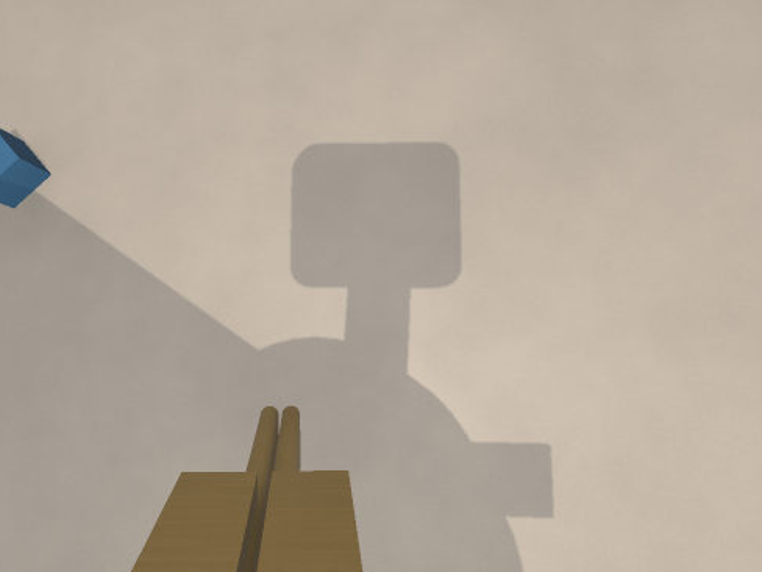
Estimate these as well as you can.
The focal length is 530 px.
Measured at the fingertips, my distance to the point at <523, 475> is 7.7 centimetres.
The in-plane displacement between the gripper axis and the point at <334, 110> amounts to 1.8 centimetres right and 10.5 centimetres up.
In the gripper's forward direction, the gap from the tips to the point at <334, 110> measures 4.1 centimetres.
